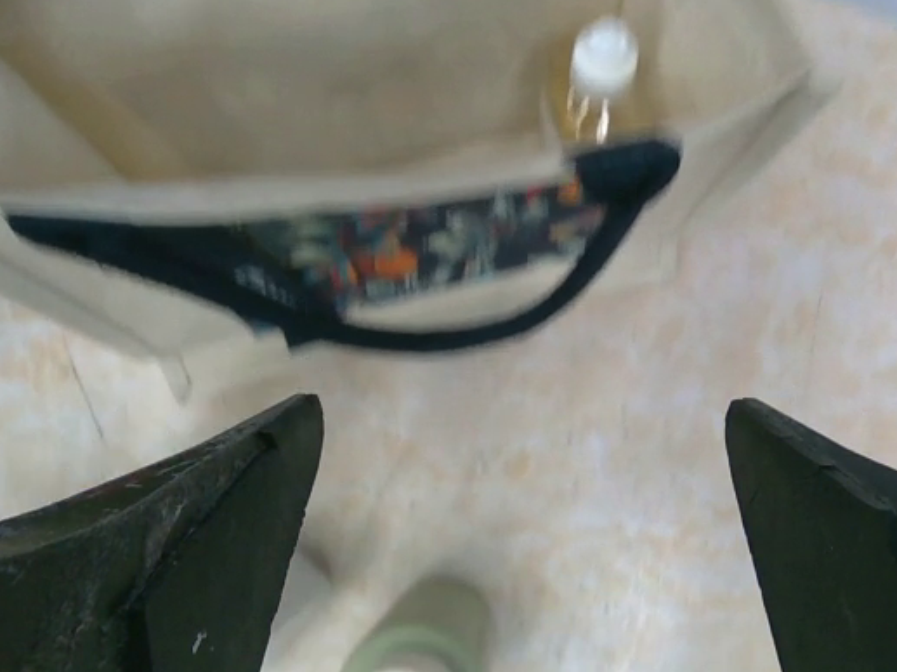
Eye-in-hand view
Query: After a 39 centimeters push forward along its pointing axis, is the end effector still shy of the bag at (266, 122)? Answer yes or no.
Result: no
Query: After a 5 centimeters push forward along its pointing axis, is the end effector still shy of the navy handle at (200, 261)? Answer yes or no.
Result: yes
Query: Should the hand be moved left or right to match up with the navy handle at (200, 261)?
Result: left
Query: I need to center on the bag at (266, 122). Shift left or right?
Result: left
